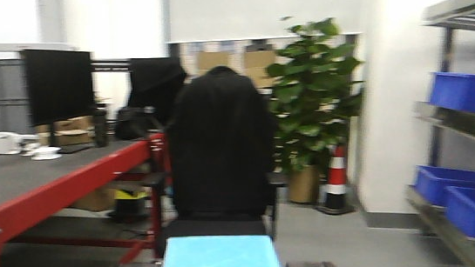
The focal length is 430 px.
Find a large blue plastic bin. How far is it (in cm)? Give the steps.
Pixel: (458, 91)
Edge pixels: (464, 110), (467, 74)
Size in pixels = √((467 - 464)² + (110 - 74)²) = 36 px
True size ≈ 15.3 cm
Depth = focal length · true size / size in pixels = 430 · 15.3 / 36 = 182.8 cm
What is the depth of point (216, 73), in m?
2.102
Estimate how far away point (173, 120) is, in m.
2.041
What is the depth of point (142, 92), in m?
2.528
